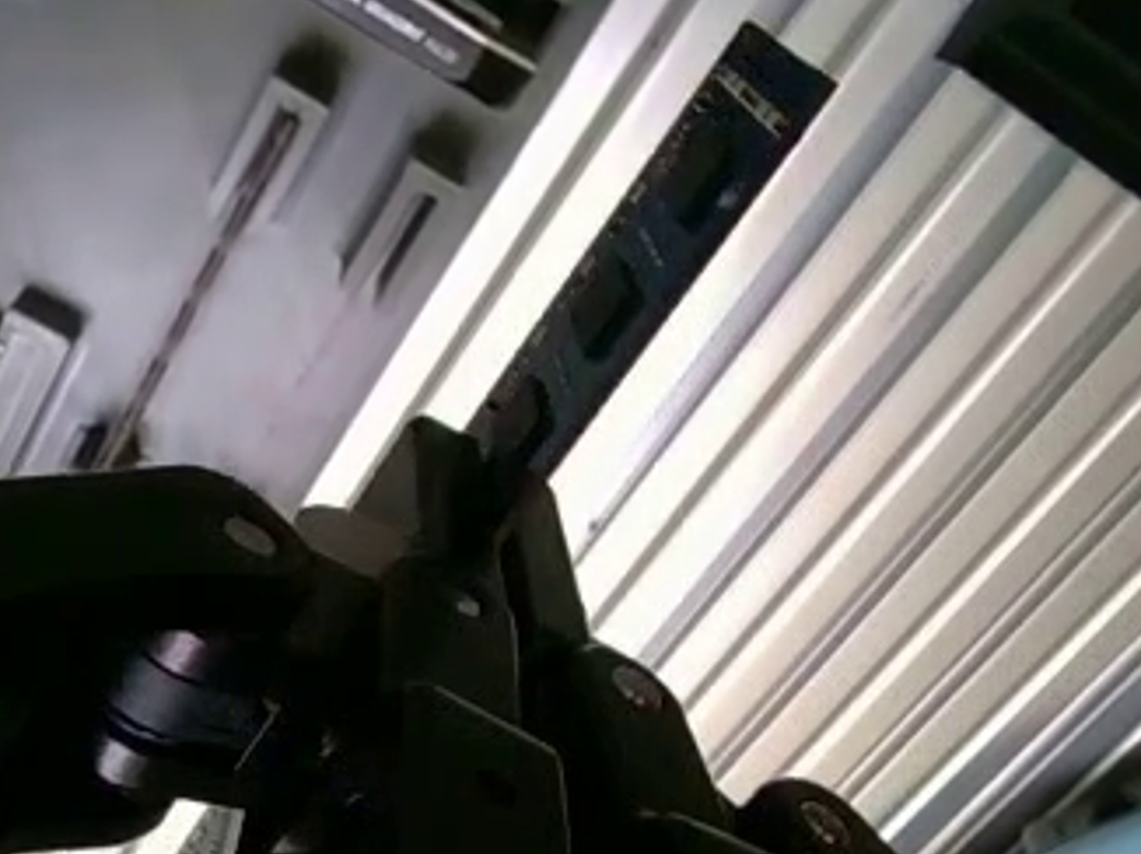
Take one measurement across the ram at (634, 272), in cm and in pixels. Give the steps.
Physical span: about 4.1 cm
Endpoints: (547, 394), (791, 53)
Span in pixels = sqrt((791 - 547)^2 + (394 - 53)^2) = 419 px
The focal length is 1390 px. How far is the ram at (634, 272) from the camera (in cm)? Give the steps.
Depth = focal length * physical span / span in pixels = 1390 * 4.1 / 419 = 13.6 cm
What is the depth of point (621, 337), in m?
0.139
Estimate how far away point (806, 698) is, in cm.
40.8
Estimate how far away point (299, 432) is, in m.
0.366
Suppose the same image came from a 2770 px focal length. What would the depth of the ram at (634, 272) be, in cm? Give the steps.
Depth = focal length * physical span / span in pixels = 2770 * 4.1 / 419 = 27.1 cm
